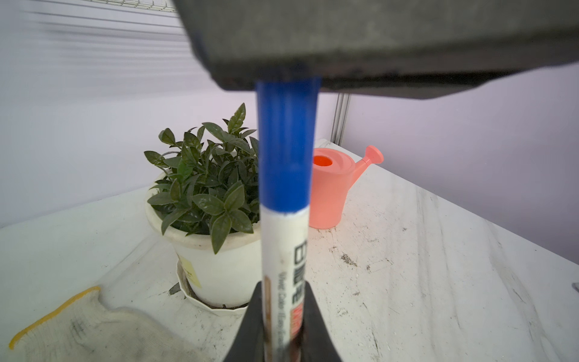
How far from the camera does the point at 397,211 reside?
1.486 feet

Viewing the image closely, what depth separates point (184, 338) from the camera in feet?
0.78

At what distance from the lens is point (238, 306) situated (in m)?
0.26

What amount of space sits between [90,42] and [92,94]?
74 millimetres

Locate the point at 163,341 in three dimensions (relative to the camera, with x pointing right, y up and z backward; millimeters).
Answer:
(-135, -171, -229)

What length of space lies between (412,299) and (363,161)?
227mm

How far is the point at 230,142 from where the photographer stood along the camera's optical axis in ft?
0.63

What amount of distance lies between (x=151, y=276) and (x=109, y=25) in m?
0.37

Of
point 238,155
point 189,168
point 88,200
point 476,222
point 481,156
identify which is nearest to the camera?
point 189,168

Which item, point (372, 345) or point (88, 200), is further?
point (88, 200)

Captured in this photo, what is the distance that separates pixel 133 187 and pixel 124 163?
0.06 metres

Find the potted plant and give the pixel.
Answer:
(203, 194)

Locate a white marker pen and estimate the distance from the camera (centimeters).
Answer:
(282, 250), 5.4 centimeters

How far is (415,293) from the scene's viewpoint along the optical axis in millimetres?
301

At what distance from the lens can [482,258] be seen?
36.2 cm

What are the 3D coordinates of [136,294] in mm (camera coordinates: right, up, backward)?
(-197, -145, -272)

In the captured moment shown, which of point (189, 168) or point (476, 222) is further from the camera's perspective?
point (476, 222)

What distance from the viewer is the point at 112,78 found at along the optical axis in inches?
13.77

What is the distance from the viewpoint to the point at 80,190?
1.266 ft
